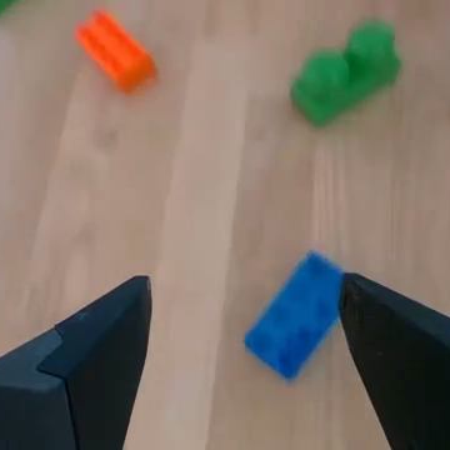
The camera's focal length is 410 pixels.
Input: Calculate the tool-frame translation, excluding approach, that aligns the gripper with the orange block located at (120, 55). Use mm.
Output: 75 mm to the left and 74 mm up
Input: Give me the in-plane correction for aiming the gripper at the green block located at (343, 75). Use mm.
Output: 69 mm to the right and 59 mm up
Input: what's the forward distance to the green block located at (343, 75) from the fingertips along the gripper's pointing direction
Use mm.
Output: 158 mm
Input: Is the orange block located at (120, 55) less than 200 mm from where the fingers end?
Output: No
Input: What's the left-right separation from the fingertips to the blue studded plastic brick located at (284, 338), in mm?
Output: 30 mm to the right
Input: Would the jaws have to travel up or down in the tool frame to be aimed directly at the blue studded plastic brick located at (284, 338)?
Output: Down
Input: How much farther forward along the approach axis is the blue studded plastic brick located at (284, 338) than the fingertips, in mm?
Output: 86 mm
